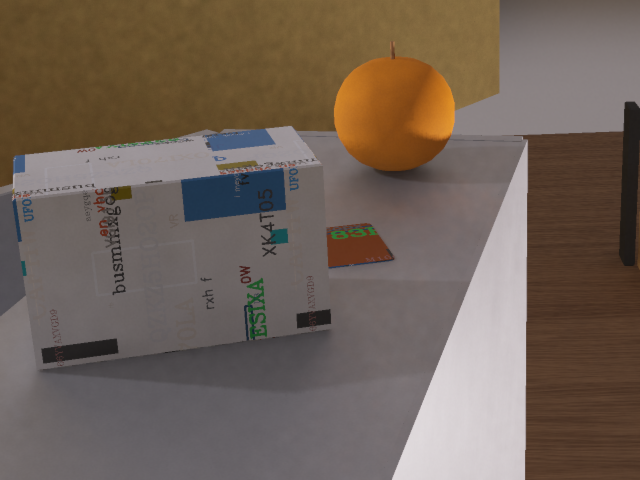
farther of the spot at pixel x=132, y=409 and the spot at pixel x=362, y=309: the spot at pixel x=362, y=309
the spot at pixel x=318, y=257 observed depth: 51.8 cm
depth reading for the box @ x=171, y=245: 50.3 cm
direct distance the spot at pixel x=338, y=422–the box @ x=171, y=245: 10.4 cm
